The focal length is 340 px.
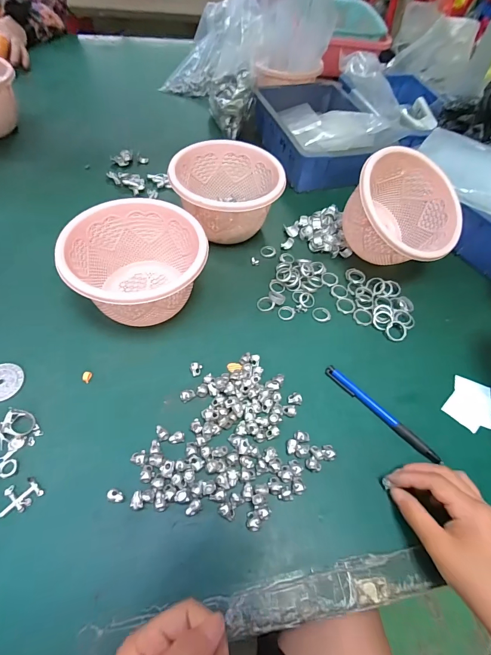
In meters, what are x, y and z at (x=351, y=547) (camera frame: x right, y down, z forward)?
(0.090, 0.188, 0.289)

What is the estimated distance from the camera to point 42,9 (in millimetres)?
784

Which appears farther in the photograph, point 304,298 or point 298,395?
point 304,298

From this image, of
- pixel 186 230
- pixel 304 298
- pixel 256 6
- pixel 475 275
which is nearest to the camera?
pixel 186 230

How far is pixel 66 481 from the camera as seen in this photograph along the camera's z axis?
0.979 ft

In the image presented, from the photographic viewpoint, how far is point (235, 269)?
45.7 cm

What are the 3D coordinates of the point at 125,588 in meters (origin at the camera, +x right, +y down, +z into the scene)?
(-0.093, 0.202, 0.259)

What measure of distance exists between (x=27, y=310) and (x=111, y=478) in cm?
23.3

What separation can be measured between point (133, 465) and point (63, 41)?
1.075 meters

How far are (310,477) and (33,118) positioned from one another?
774 millimetres

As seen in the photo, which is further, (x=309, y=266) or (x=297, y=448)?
(x=309, y=266)

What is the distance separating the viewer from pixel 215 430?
326 millimetres

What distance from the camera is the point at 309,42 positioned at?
0.600 m

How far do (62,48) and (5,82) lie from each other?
16.98 inches

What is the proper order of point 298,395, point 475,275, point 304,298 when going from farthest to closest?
point 475,275, point 304,298, point 298,395

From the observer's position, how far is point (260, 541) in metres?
0.286

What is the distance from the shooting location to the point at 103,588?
0.259m

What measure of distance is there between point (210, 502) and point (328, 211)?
0.429 metres

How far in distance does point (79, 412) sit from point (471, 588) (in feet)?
1.163

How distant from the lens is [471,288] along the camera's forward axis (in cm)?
47.8

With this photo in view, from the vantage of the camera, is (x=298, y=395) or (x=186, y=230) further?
(x=186, y=230)

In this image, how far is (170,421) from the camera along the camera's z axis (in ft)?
1.091

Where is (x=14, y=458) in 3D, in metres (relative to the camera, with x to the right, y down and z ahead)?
(-0.211, 0.119, 0.304)
